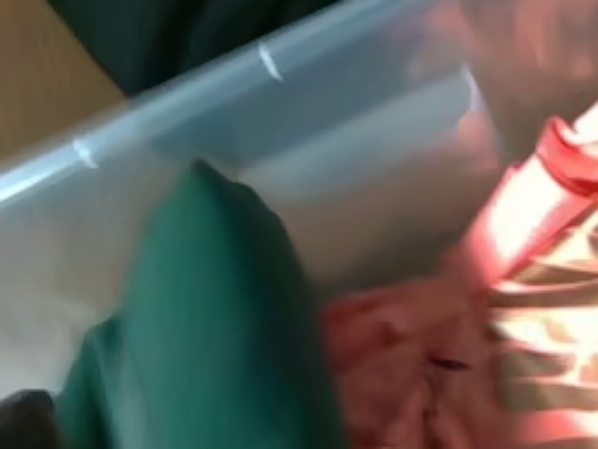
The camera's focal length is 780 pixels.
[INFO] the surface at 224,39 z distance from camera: 29.9 cm
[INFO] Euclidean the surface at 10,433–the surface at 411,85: 14.1 cm
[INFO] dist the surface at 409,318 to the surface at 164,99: 10.4 cm
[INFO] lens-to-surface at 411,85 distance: 20.3 cm
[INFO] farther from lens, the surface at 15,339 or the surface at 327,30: The surface at 15,339
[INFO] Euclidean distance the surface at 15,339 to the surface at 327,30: 14.6 cm
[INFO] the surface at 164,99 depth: 19.4 cm
